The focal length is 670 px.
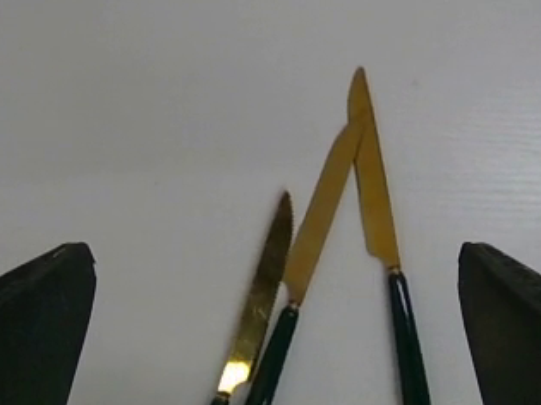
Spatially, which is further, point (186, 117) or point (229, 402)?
point (186, 117)

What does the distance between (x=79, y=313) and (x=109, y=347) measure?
0.789 feet

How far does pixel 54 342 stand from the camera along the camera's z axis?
0.130 m

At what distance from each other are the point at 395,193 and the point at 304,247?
58 millimetres

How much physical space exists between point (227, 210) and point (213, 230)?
0.014 m

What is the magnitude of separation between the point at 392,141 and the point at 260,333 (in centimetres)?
12.6

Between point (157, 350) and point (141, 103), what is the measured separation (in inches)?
5.49

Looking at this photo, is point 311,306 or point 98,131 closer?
point 311,306

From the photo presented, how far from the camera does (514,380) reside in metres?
0.110

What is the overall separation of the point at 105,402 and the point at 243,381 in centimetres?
7.7

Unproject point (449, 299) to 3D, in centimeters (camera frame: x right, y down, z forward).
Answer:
(9.5, 5.1, 35.3)

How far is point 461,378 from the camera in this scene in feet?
1.141

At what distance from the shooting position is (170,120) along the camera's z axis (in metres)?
0.385

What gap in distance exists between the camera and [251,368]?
0.361m

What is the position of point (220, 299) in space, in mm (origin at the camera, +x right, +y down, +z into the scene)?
(-27, 53, 369)

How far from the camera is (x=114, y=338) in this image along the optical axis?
375 millimetres

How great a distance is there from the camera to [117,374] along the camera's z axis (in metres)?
0.372

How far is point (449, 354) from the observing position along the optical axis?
350 mm

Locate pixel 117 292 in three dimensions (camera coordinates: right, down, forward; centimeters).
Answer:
(-8.4, 5.0, 37.7)

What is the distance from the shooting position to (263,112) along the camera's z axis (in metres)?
0.378
